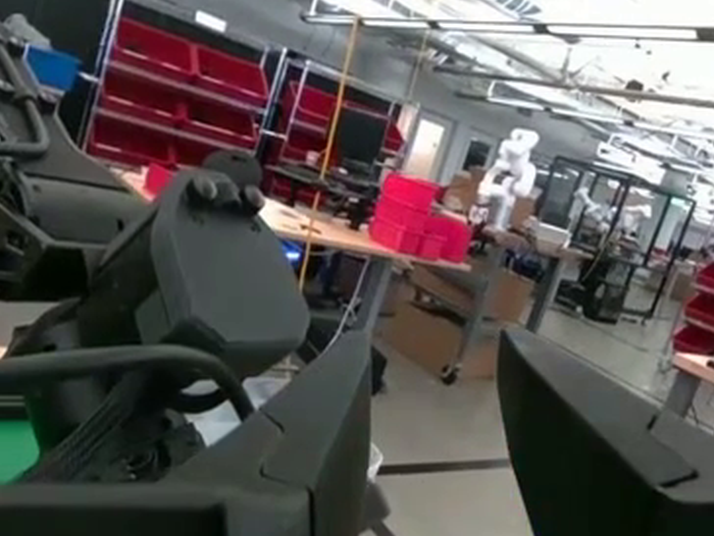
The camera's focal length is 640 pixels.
(1) Please tell me the depth of the spot at pixel (593, 165) as seen from the camera.
Solution: 548 cm
(2) What's the distance to the spot at pixel (401, 55) from the camera position?
Solution: 558 cm
(3) Is the spot at pixel (306, 411) at less than 10 cm from the camera?
Solution: yes
